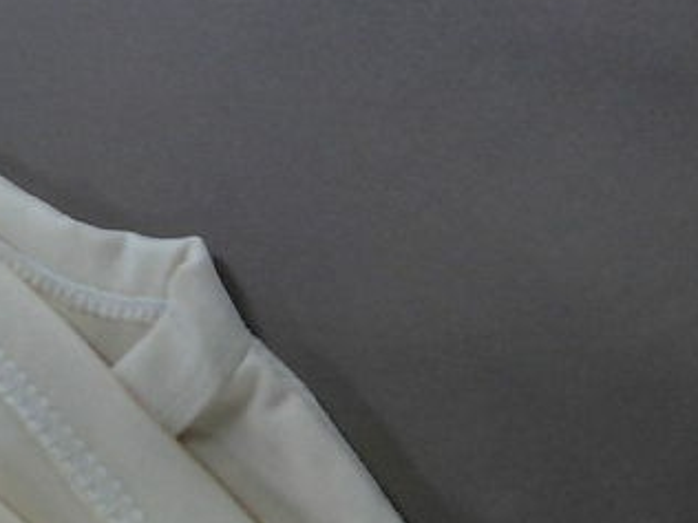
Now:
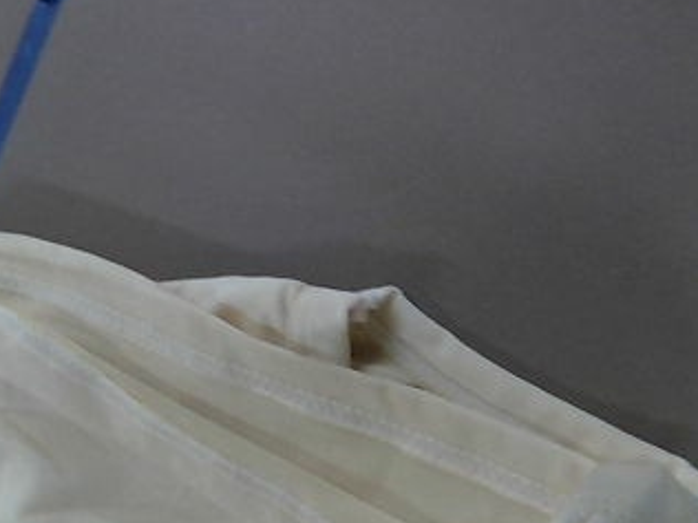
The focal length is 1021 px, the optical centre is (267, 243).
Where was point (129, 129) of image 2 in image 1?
out of view
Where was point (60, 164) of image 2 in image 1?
out of view
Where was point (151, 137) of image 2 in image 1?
out of view
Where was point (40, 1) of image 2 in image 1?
out of view
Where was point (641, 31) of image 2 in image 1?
out of view
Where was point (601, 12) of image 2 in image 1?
out of view
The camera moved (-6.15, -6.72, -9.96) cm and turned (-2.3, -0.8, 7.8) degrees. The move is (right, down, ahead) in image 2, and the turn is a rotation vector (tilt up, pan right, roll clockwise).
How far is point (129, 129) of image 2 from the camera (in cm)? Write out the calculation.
Match in image 1: out of view, so can't triangulate
Depth by eye ≈ 32.5 cm
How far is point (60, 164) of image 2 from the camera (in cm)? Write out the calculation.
Match in image 1: out of view, so can't triangulate
Depth by eye ≈ 33.5 cm
